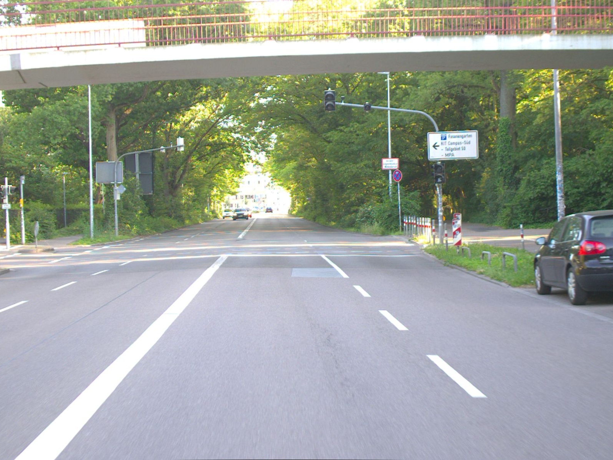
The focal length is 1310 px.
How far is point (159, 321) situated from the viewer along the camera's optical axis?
1749 cm

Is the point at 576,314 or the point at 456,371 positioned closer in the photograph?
the point at 456,371

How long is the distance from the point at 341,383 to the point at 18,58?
2433 centimetres

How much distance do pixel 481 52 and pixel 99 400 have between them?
83.9 feet

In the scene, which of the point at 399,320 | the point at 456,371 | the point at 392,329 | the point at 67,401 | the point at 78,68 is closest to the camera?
the point at 67,401

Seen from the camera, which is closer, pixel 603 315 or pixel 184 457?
pixel 184 457

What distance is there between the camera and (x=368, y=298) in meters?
21.8

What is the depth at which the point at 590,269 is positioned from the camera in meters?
21.0

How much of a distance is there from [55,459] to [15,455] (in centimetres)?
34

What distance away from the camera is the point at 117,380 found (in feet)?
37.7

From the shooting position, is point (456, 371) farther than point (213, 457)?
Yes

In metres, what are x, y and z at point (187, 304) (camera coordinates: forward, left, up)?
(20.31, 1.84, -1.15)

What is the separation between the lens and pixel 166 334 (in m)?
15.6

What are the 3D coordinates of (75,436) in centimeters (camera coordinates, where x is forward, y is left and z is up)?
(874, 154, -137)

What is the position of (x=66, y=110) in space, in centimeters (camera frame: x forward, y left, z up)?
(7360, 1350, 670)

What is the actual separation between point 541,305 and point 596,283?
957 mm

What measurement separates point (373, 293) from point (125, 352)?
999 cm

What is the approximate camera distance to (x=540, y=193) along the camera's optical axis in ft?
215

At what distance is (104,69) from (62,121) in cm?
4003

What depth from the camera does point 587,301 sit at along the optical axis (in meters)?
21.1

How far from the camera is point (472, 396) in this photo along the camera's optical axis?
1081 cm

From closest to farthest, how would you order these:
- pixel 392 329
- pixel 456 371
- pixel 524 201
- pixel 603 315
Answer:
pixel 456 371
pixel 392 329
pixel 603 315
pixel 524 201

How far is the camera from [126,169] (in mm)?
76945
